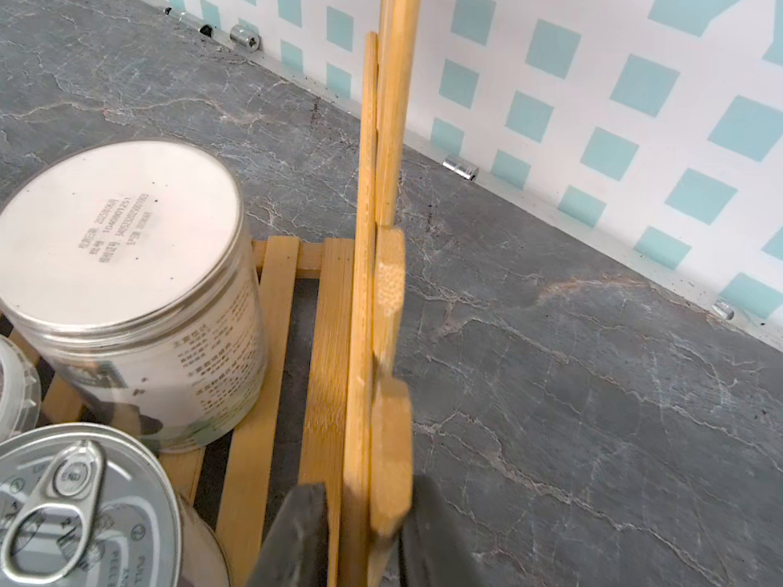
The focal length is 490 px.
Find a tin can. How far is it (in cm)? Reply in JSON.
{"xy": [120, 276], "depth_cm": 15.8}
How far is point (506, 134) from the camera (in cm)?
38.4
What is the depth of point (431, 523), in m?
0.077
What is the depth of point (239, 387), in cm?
21.1
